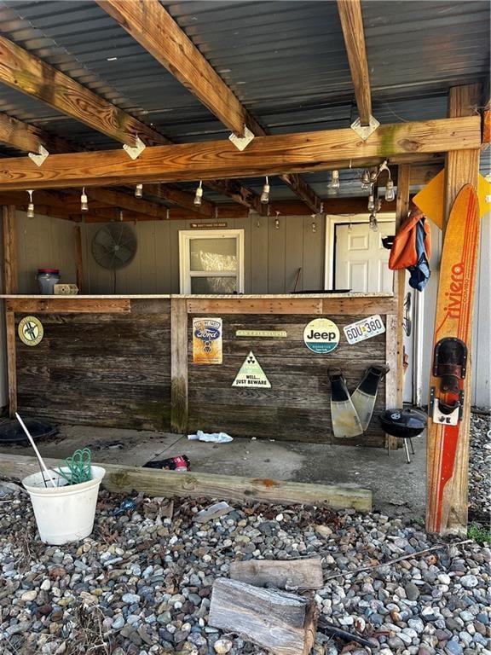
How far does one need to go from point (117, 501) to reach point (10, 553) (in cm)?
71

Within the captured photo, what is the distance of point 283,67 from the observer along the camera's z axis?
7.49ft

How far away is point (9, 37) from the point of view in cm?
204

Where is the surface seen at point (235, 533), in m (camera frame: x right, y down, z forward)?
(-0.06, 1.18, 2.64)

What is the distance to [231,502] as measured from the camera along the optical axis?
300 cm

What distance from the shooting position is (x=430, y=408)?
2559 millimetres

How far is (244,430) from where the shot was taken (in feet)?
14.0

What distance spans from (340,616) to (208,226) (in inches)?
186

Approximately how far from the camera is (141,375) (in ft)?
14.8

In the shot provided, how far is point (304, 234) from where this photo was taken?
18.4 ft

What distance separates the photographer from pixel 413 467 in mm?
3516

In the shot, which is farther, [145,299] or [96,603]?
[145,299]

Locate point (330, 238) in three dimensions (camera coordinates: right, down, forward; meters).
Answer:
(1.03, -1.08, 5.56)

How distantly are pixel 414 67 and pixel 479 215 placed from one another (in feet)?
2.68

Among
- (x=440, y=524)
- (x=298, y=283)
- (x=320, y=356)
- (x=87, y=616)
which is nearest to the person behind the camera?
(x=87, y=616)

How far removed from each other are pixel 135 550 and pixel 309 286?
383 cm

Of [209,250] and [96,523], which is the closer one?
[96,523]

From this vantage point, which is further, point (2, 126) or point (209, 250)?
point (209, 250)

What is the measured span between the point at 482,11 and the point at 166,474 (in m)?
2.99

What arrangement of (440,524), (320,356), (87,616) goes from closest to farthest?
(87,616) → (440,524) → (320,356)

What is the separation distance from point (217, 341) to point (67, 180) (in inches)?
73.0

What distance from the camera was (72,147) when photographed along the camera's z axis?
11.7 ft

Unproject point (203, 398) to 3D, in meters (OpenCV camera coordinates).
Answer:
(-0.40, 0.67, 4.36)
